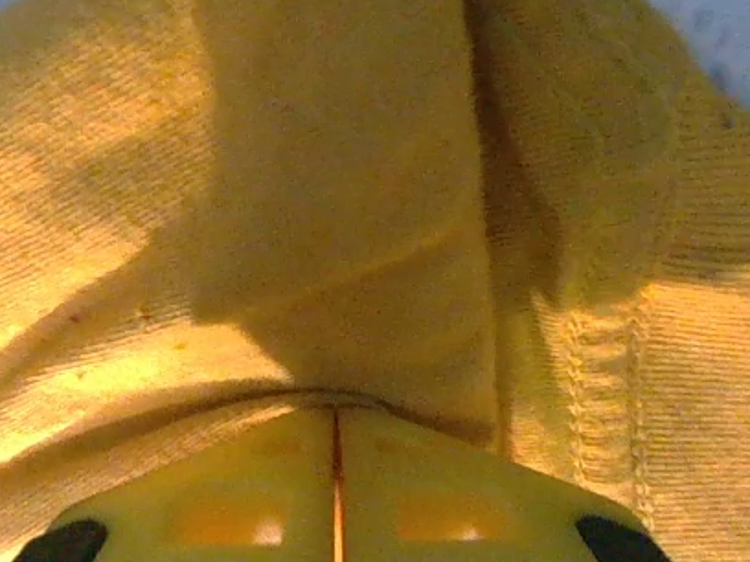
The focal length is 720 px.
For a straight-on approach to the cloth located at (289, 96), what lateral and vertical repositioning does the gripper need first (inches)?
left by 0.2, up by 1.8
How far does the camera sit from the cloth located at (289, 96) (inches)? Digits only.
3.2
